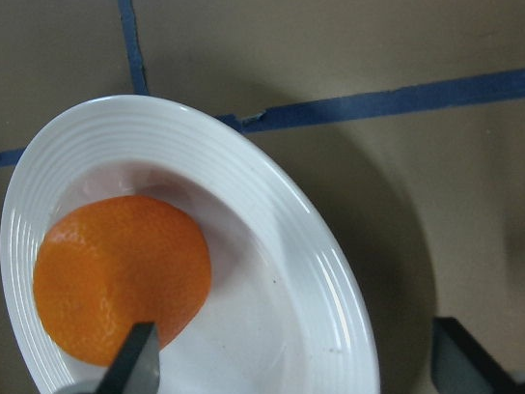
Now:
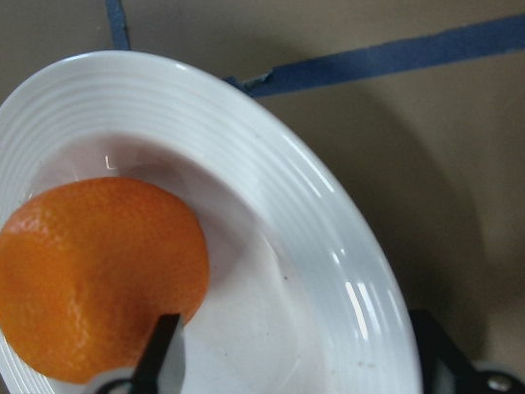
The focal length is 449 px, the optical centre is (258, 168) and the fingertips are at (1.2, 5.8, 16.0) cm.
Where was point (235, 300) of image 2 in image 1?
[233, 300]
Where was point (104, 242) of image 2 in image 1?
[130, 251]
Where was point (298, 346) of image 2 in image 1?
[284, 338]
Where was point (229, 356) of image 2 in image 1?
[226, 348]
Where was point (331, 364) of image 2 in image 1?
[309, 351]
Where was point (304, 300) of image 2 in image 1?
[288, 300]
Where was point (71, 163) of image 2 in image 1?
[96, 183]
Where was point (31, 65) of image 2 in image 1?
[59, 96]
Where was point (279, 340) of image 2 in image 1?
[268, 333]
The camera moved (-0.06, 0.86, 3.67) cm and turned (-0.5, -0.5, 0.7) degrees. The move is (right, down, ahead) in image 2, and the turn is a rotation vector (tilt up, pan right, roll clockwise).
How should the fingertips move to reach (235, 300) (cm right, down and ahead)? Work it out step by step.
In image 1: (233, 300)
Lens distortion: small
With the camera's turn undone = (233, 300) rotated by (0.5, 0.5, -0.7) degrees = (239, 296)
Shift in x = 239 − 235 = 4 px, too small to triangulate
Depth ≈ 18.7 cm
Right of the camera = (x − centre x) × depth ÷ focal length = (235 − 258) × 18.7 ÷ 449 = -1.0 cm
Down from the camera = (y − centre y) × depth ÷ focal length = (300 − 168) × 18.7 ÷ 449 = 5.5 cm
From the fingertips = (right, down, depth) − fingertips = (-1.0, 5.5, 18.7) − (1.2, 5.8, 16.0) = (-2.2, -0.3, 2.7) cm
Between the fingers? no
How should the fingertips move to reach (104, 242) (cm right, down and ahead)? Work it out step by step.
In image 1: (130, 251)
Lens distortion: small
With the camera's turn undone = (130, 251) rotated by (0.5, 0.5, -0.7) degrees = (135, 248)
Shift in x = 135 − 104 = 31 px
Pixels from centre = 135 − 258 = -123 px
Depth = (focal length × move right − pixels from centre × move ahead) ÷ shift = (449 × (-0.06) − (-123) × 3.67) ÷ 31 = (-26.94 − (-451.41)) ÷ 31 = 424.47 ÷ 31 = 13.7 cm
Right of the camera = (x − centre x) × depth ÷ focal length = (104 − 258) × 13.7 ÷ 449 = -4.7 cm
Down from the camera = (y − centre y) × depth ÷ focal length = (242 − 168) × 13.7 ÷ 449 = 2.3 cm
From the fingertips = (right, down, depth) − fingertips = (-4.7, 2.3, 13.7) − (1.2, 5.8, 16.0) = (-5.9, -3.5, -2.3) cm
Between the fingers? no
